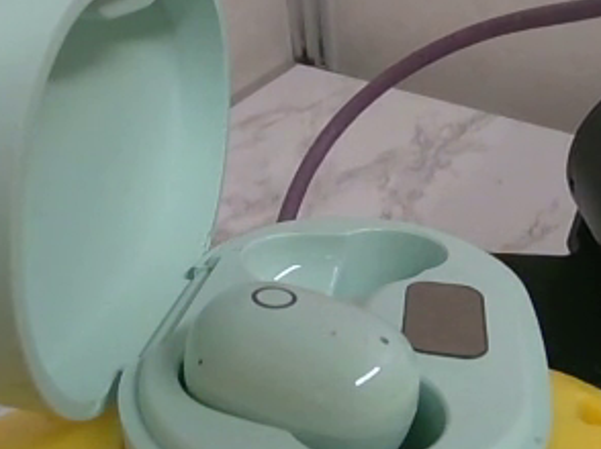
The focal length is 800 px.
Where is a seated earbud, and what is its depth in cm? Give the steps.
Position in the image: (299, 362)
Edges: (197, 320), (416, 411)
Size in pixels = √((416 - 197)² + (411 - 320)²) = 237 px
Real size ≈ 2.1 cm
Depth = focal length · real size / size in pixels = 800 · 2.1 / 237 = 7.1 cm
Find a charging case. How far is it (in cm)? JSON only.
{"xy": [76, 133], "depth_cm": 8.1}
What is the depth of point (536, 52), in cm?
78.1
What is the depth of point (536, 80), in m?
0.80
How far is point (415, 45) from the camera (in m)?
0.86
